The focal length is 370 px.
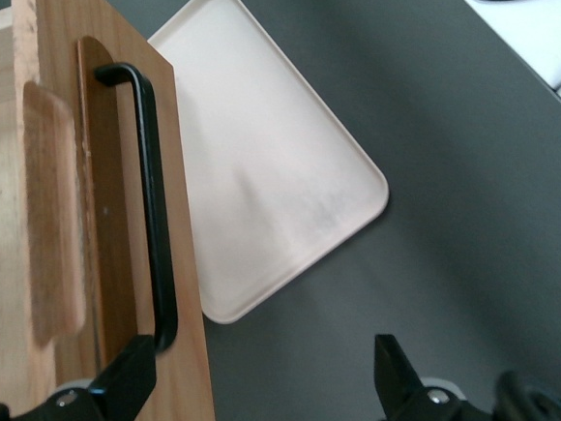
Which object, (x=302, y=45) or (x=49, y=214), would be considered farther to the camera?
(x=302, y=45)

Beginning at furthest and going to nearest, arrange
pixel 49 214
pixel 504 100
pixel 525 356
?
pixel 504 100 > pixel 525 356 > pixel 49 214

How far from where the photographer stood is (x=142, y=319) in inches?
7.81

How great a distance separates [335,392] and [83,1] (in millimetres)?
424

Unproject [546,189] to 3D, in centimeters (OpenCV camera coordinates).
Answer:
(27.6, -2.2, 38.0)

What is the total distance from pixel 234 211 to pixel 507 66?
0.352 metres

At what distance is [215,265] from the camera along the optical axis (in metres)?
0.472

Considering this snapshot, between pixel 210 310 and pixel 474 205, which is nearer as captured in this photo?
pixel 474 205

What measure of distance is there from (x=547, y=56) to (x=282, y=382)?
46.9 cm

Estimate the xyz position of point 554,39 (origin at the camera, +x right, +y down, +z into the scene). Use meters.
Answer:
(0.297, -0.186, 0.399)

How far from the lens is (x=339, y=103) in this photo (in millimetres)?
449

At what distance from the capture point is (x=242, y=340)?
454 millimetres

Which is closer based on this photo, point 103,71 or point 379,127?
point 103,71

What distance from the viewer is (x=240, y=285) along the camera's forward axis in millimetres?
460

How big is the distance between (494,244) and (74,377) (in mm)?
391

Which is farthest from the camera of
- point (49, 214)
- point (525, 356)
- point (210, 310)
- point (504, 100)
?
point (210, 310)

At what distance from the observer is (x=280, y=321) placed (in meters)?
0.443

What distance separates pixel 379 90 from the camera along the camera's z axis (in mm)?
438

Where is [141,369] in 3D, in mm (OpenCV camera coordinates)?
(-49, 56, 129)

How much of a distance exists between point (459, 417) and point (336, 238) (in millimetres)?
346

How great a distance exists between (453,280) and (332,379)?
17.5 cm

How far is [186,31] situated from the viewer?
0.520 meters

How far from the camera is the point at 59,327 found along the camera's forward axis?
16.1 centimetres
